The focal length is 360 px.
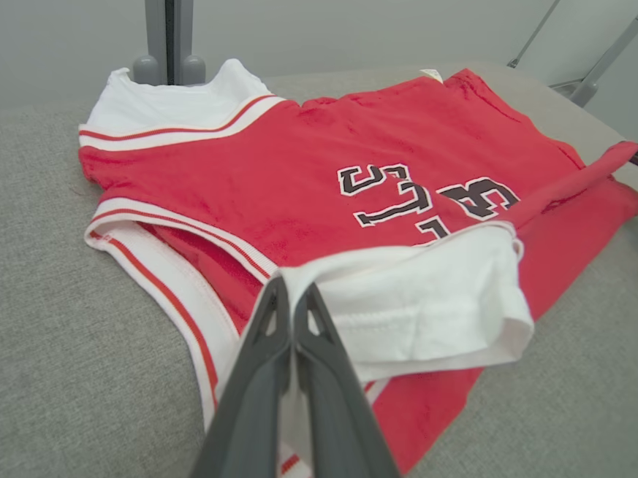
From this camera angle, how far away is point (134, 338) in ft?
0.486

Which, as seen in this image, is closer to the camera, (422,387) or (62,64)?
(422,387)

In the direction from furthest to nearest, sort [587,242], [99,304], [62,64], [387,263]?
1. [62,64]
2. [587,242]
3. [99,304]
4. [387,263]

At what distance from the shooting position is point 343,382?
7.0cm

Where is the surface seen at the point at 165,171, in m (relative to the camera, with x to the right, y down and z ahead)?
(-0.090, -0.040, 0.209)

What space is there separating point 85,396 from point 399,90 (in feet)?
1.117

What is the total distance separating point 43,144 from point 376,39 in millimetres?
729

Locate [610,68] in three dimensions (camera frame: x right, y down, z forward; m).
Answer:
(0.866, -0.507, 1.099)

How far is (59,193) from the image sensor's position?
190 millimetres

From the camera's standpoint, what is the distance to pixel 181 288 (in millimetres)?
165

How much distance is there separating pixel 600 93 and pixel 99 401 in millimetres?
1471

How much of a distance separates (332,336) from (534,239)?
0.238 metres

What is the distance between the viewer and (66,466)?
112 millimetres

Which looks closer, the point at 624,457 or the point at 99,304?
the point at 99,304

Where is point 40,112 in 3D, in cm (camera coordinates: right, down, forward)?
(-20.0, -9.2, 24.7)

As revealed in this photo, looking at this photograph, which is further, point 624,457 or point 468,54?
point 468,54

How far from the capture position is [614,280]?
0.955ft

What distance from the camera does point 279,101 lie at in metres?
0.274

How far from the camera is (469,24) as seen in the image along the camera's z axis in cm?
91.5

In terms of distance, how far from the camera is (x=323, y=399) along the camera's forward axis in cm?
6.7

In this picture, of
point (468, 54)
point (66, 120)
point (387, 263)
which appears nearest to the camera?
point (387, 263)

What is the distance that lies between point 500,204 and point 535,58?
1.110 m

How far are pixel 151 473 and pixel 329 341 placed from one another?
96 mm
